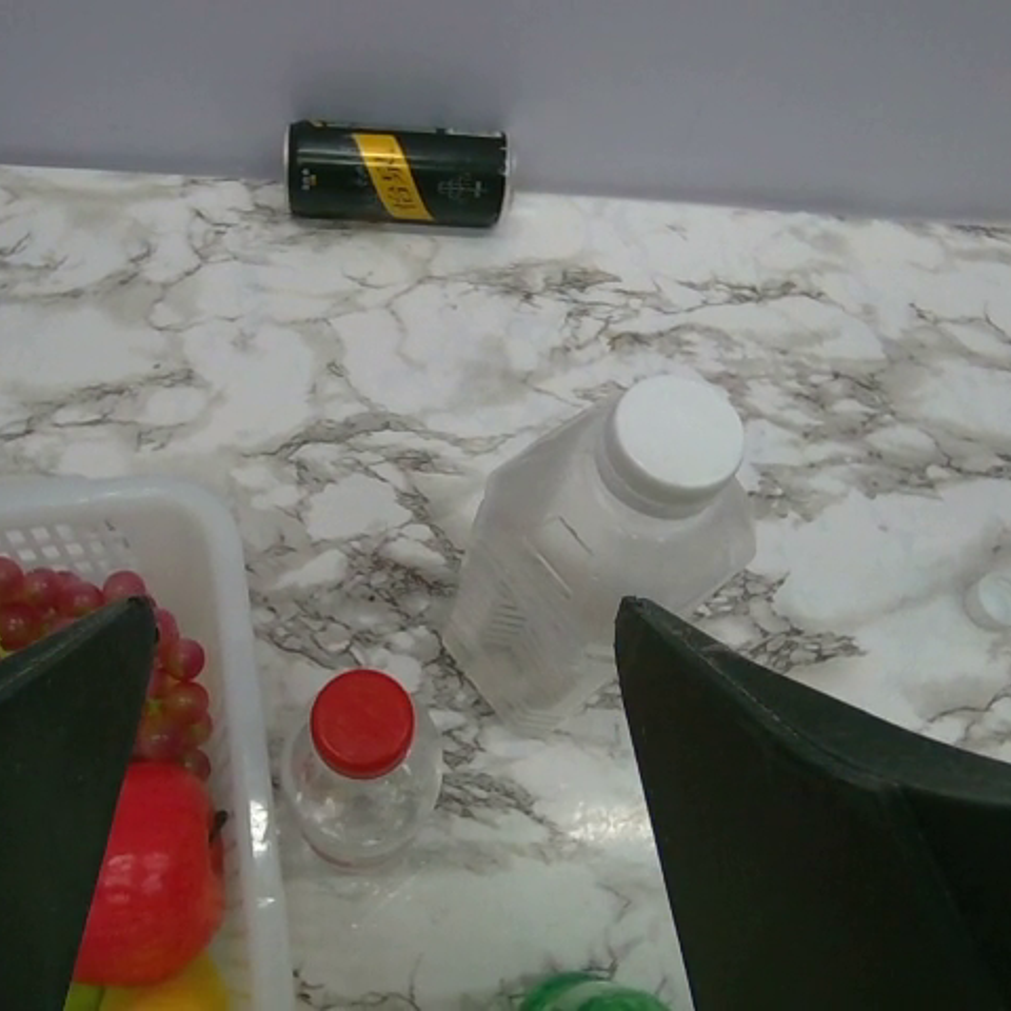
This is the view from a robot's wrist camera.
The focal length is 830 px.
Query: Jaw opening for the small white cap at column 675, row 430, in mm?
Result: 39 millimeters.
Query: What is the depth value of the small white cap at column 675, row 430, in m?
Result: 0.233 meters.
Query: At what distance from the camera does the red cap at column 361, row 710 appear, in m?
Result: 0.246 meters.
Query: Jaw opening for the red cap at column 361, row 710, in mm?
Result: 31 millimeters.
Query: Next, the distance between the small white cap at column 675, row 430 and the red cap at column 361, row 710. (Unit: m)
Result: 0.122 meters.
